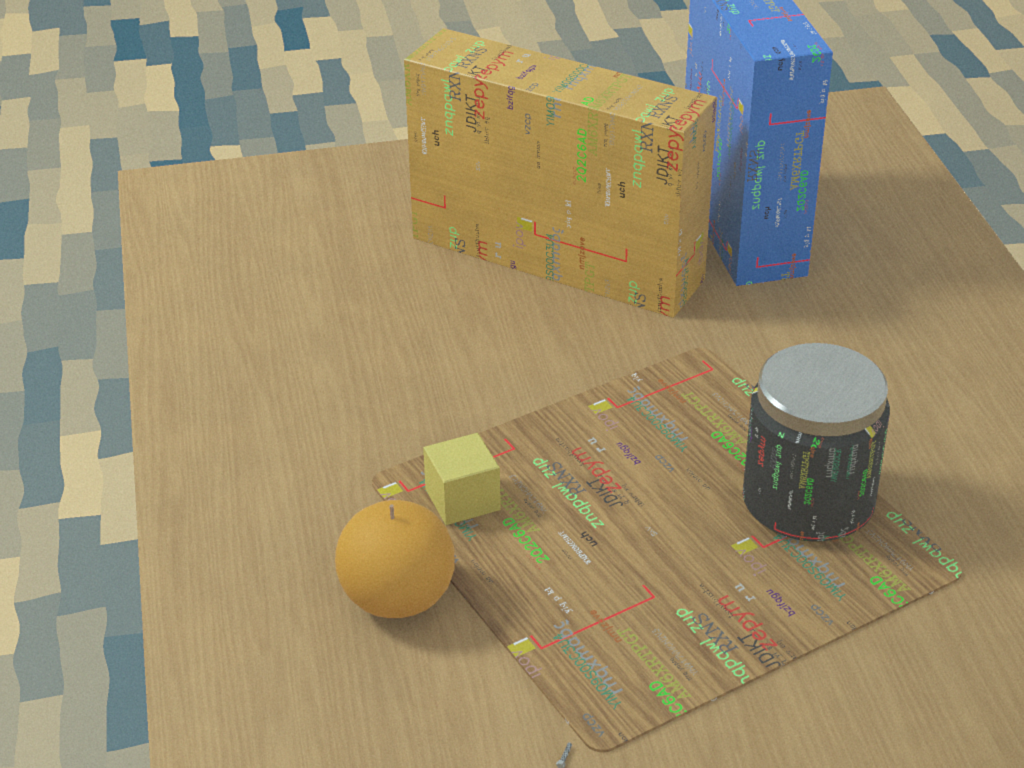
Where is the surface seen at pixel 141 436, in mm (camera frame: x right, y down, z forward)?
(-265, 38, 1284)

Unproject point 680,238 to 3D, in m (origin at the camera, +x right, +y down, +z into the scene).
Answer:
(0.127, -0.109, 1.348)

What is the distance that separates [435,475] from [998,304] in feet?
1.616

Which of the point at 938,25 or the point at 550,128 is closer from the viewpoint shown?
the point at 550,128

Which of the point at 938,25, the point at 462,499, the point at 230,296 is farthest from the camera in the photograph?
the point at 938,25

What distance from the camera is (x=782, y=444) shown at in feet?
3.743

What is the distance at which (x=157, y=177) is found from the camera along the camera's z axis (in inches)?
61.43

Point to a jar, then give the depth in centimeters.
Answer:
[816, 442], 113.1 centimeters

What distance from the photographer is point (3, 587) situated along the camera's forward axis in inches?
89.05

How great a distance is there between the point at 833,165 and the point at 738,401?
0.350 meters

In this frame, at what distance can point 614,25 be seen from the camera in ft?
11.325

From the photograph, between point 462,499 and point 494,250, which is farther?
point 494,250

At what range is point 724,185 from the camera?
1414 millimetres

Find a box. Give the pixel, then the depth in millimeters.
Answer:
(761, 130), 1337 millimeters

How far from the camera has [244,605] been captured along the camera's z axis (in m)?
1.149

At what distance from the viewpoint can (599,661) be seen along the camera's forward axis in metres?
1.105

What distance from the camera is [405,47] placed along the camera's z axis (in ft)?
11.119

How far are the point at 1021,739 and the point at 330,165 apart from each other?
2.622ft

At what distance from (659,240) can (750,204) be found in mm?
81
